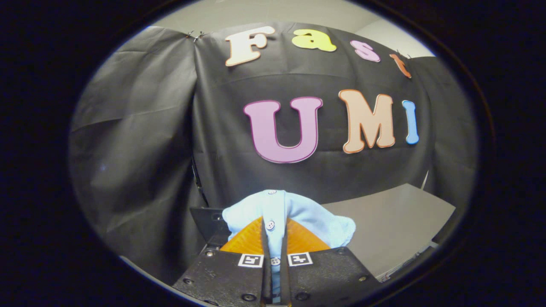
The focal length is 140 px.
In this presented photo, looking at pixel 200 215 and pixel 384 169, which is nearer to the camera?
pixel 200 215

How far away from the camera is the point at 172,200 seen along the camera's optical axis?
422mm

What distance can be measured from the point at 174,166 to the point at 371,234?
787 mm

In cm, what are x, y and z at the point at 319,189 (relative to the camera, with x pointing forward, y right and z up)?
(58.5, 19.0, -15.2)

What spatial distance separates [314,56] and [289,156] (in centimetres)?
53.4

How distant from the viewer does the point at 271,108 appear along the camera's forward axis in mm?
513

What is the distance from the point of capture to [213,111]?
0.52 metres

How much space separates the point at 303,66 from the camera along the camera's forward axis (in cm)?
45.3

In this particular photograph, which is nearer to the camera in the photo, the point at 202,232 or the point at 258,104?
the point at 202,232

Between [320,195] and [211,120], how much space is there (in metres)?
0.61

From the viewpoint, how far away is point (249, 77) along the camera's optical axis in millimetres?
477

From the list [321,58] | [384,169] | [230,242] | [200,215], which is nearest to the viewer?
[230,242]

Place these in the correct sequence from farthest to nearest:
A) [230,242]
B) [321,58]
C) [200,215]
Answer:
[321,58] > [200,215] > [230,242]

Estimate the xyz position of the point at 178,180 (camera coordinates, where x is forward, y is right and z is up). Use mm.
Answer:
(462, -397, -98)

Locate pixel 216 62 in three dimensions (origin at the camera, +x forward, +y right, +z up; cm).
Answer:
(44.7, -27.5, 50.8)

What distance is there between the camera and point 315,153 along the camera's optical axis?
548mm

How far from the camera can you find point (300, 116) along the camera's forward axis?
511 millimetres

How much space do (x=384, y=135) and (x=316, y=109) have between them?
0.36 meters

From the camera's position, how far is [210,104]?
51.1 centimetres

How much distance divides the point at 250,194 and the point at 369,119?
0.66 metres

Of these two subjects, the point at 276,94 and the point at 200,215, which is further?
the point at 276,94

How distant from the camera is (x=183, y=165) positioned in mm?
490

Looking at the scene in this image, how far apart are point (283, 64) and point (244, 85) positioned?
193 millimetres
